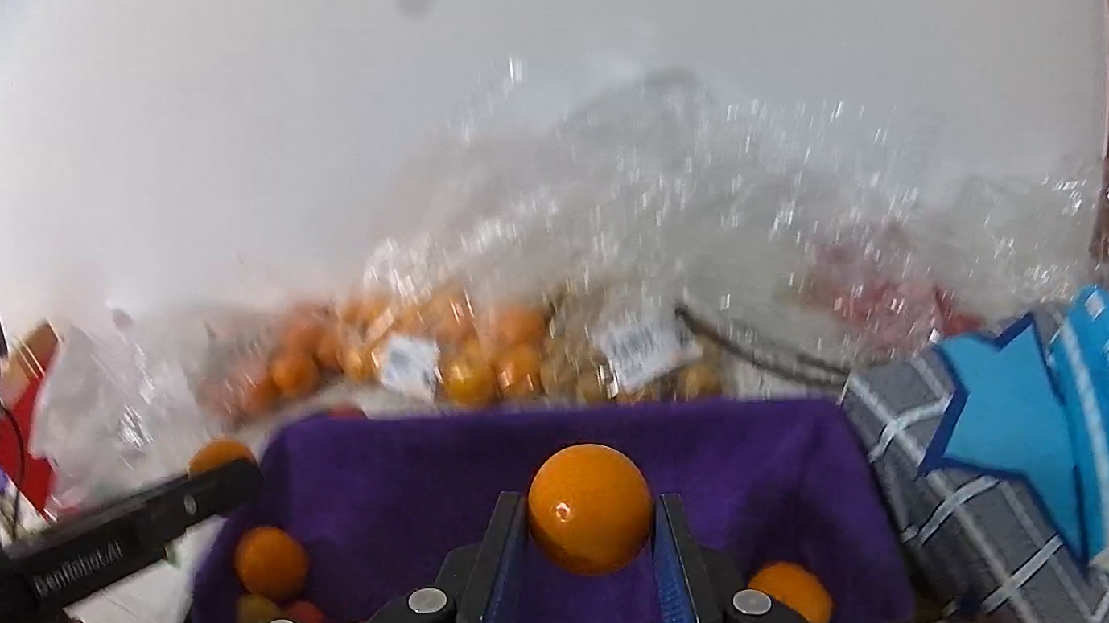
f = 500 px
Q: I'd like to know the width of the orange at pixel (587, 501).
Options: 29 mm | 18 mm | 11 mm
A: 29 mm
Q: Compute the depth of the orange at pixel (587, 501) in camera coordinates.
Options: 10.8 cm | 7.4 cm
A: 10.8 cm
